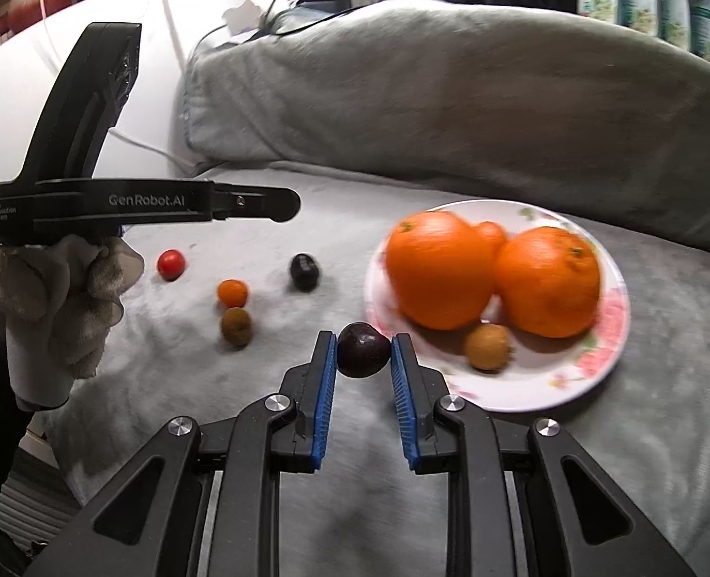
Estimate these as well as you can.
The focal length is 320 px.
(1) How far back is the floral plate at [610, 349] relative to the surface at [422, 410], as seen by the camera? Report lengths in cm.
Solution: 5.9
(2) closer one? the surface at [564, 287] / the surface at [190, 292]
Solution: surface at [564, 287]
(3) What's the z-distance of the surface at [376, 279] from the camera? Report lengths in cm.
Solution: 21.1
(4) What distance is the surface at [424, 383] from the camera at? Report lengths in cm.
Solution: 9.1
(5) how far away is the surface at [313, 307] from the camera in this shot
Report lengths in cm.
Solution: 24.3
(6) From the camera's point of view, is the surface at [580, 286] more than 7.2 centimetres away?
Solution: Yes
